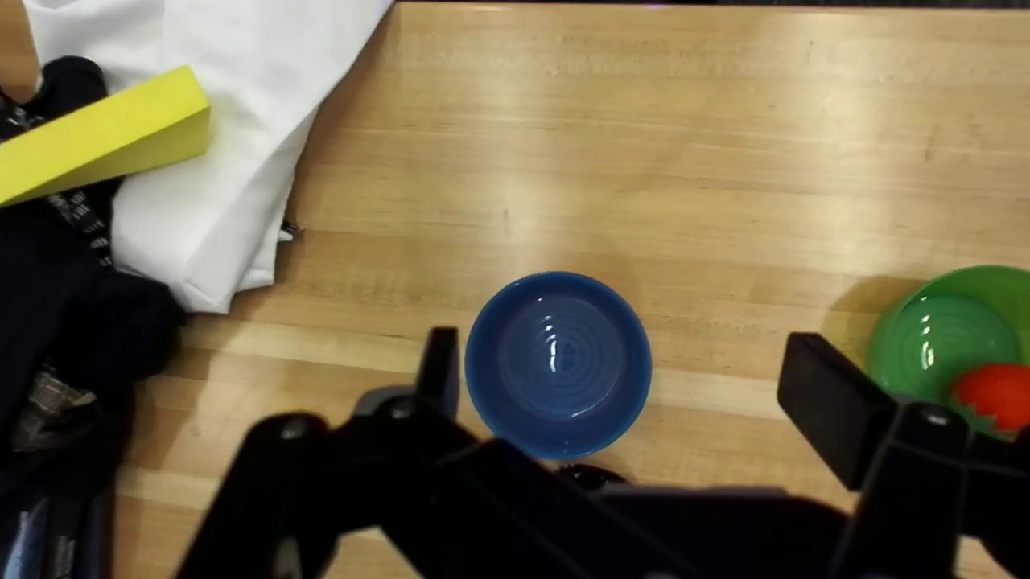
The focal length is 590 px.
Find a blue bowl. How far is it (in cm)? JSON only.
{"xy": [557, 365], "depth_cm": 42.1}
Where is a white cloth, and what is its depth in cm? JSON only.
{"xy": [218, 145], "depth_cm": 45.7}
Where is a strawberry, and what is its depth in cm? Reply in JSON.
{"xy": [995, 393], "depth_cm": 35.5}
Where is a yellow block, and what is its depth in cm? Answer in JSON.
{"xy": [105, 133], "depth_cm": 41.7}
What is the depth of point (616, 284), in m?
0.434
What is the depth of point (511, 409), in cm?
41.0
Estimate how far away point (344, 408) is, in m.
0.472
